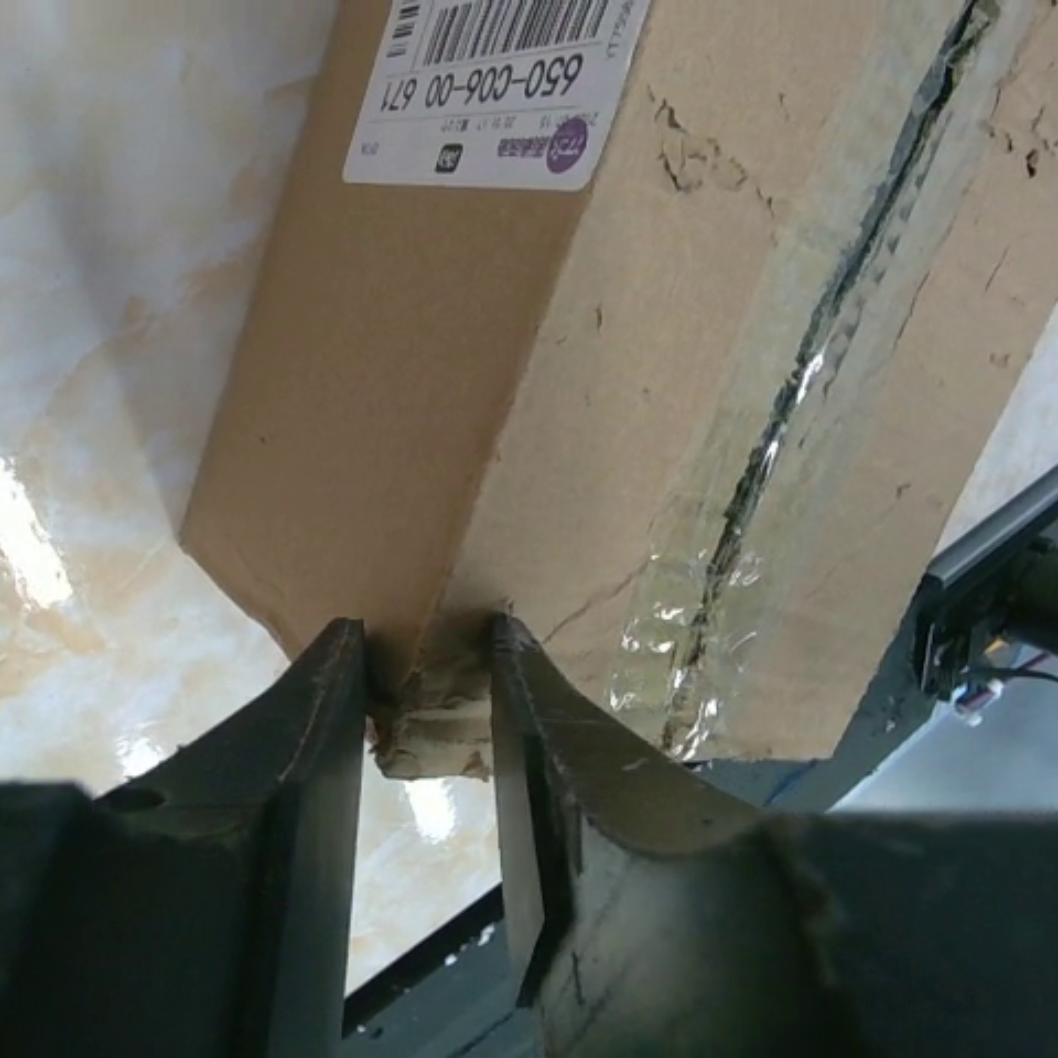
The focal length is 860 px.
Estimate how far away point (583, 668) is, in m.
0.163
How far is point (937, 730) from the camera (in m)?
0.574
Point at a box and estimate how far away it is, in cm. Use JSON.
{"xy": [521, 362], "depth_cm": 12.8}
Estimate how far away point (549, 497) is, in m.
0.140
